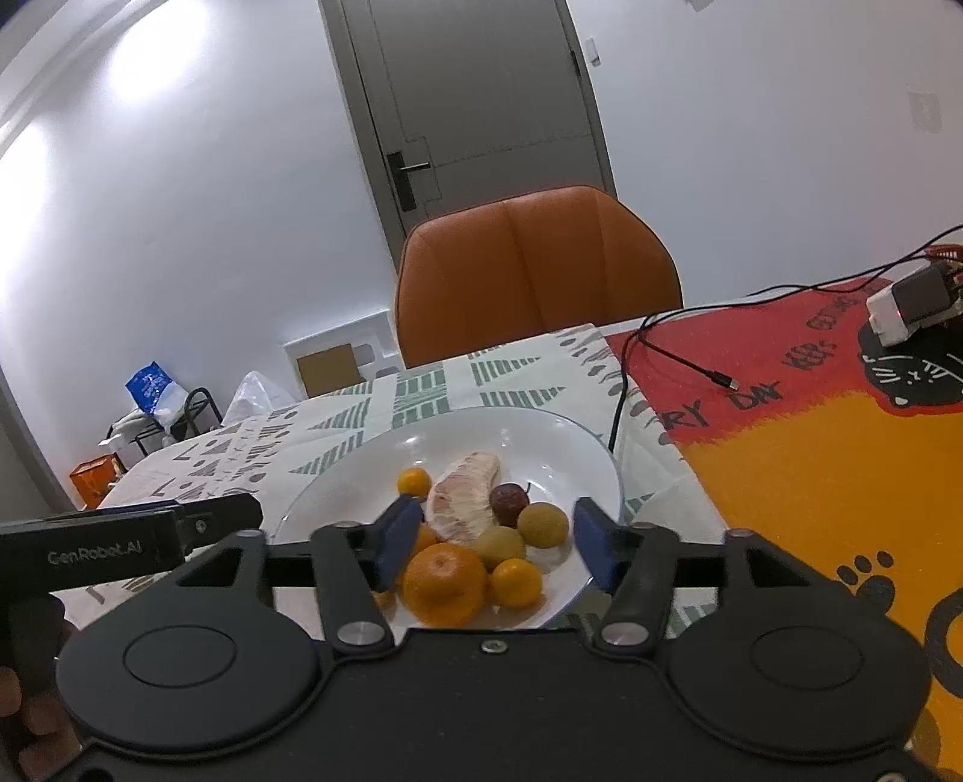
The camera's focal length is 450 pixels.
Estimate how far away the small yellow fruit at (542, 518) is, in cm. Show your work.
Physical span ≈ 2.4 cm
Opposite edges: (542, 502), (542, 548)
Span in the image = 548 − 502 = 46 px
Depth = focal length × physical span ÷ span in the image = 450 × 2.4 ÷ 46 = 23.5 cm
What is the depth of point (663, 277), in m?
0.687
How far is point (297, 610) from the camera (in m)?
0.184
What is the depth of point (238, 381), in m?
1.733
